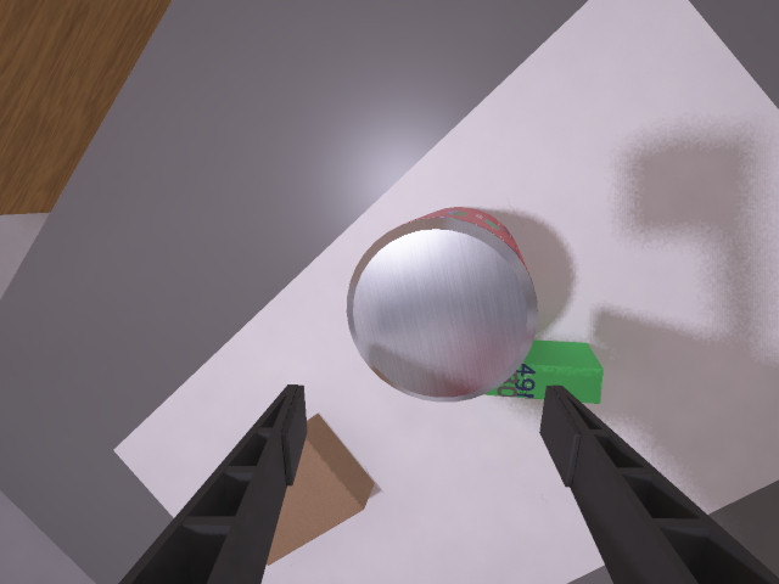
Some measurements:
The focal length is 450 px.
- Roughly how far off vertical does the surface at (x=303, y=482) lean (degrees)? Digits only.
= 90
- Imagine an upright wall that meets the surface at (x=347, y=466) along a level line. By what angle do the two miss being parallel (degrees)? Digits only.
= 0
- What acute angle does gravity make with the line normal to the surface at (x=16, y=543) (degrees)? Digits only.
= 90
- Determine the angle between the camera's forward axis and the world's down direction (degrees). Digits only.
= 18
